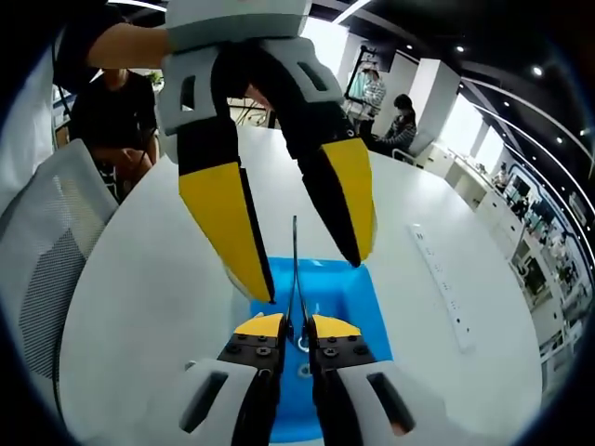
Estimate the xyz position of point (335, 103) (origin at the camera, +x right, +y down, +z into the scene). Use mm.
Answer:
(16, -54, 73)

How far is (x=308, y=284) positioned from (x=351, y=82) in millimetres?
1862

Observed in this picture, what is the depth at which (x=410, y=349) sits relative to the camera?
188mm

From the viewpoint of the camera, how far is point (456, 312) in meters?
0.239

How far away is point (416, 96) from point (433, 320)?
4.293 m

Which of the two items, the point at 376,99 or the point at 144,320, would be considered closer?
the point at 144,320

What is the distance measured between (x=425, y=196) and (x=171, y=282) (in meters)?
0.691

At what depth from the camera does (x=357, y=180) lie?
72mm

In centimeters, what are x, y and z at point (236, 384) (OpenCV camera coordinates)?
(-2.0, 5.2, 4.7)

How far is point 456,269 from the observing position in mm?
321

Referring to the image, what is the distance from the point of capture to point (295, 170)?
0.438m

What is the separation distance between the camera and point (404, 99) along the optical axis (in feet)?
4.837

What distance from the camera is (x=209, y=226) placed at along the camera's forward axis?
0.059 metres

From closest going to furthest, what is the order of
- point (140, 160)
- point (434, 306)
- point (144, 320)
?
point (144, 320) < point (434, 306) < point (140, 160)

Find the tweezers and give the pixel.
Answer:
(295,255)

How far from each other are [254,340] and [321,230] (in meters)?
0.243

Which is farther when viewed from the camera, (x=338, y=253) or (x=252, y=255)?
(x=338, y=253)

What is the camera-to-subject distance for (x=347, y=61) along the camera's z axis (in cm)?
266.4
